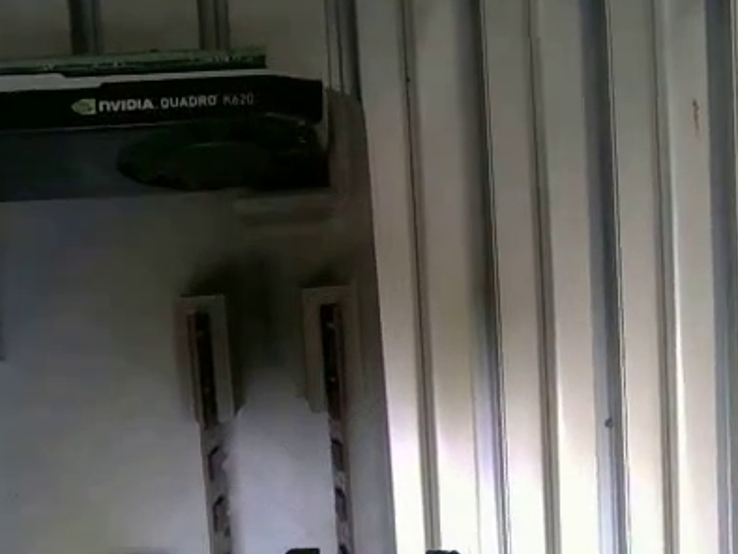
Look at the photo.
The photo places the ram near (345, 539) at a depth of 0.221 meters.
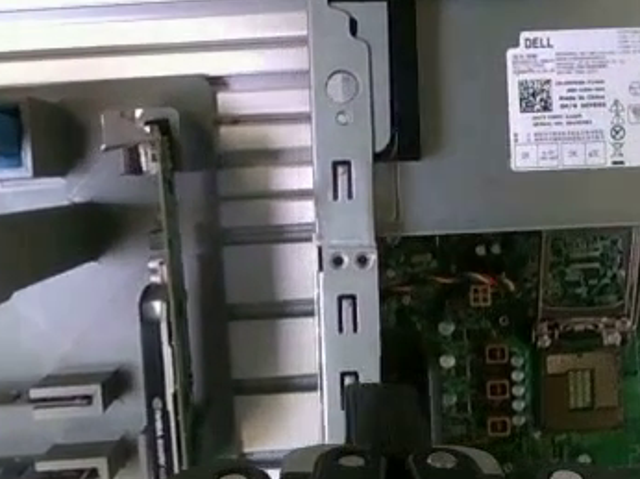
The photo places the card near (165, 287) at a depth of 0.310 meters.
